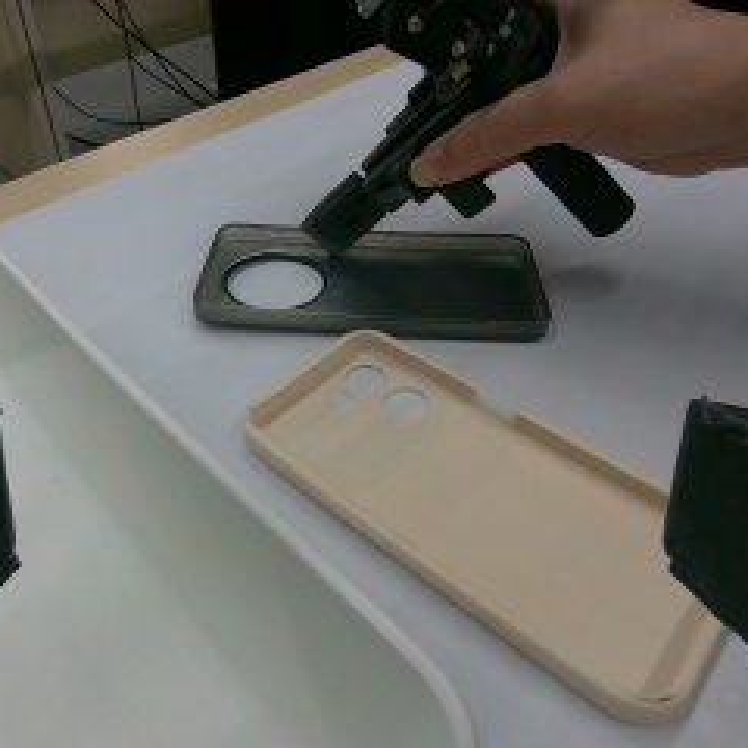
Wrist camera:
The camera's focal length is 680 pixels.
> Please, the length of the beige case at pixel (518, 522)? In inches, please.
6.7 in.
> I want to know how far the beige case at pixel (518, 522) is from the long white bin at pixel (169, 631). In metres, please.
0.123 m.
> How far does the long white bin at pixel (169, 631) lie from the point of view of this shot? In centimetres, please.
21.0 cm.
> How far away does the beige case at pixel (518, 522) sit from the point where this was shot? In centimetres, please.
23.5 cm.
